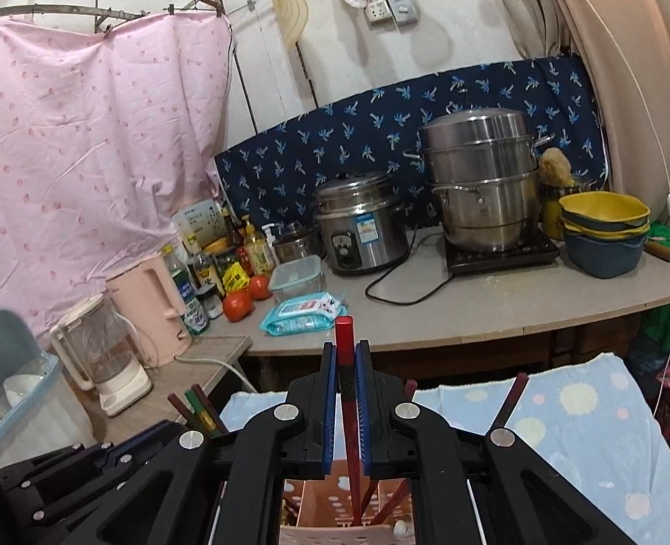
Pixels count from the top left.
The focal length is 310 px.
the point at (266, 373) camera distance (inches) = 28.0
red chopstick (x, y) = (348, 389)
